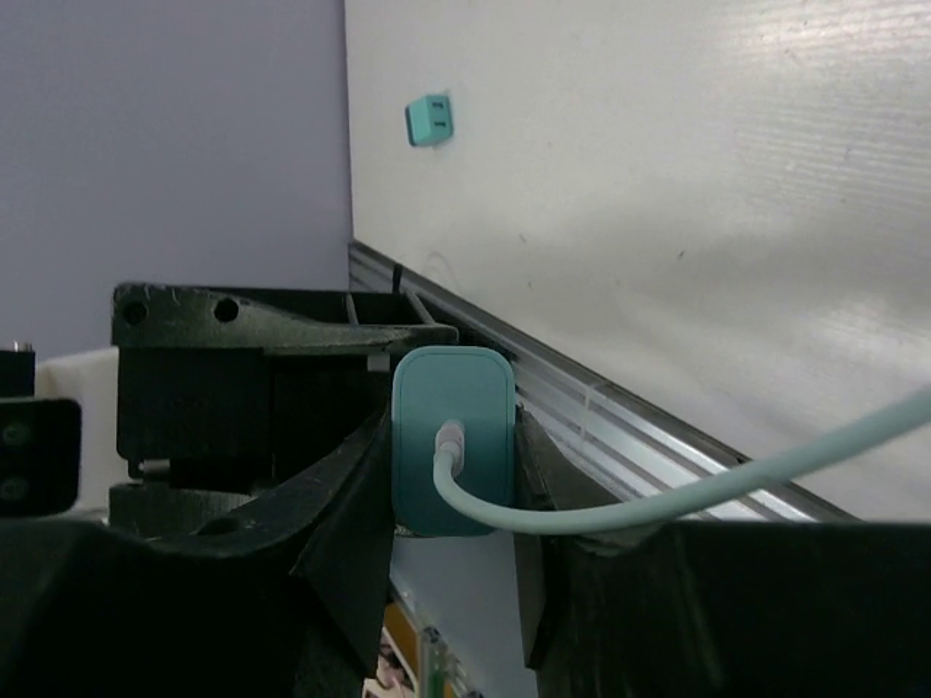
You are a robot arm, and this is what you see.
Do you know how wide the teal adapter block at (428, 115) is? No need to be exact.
47 mm.
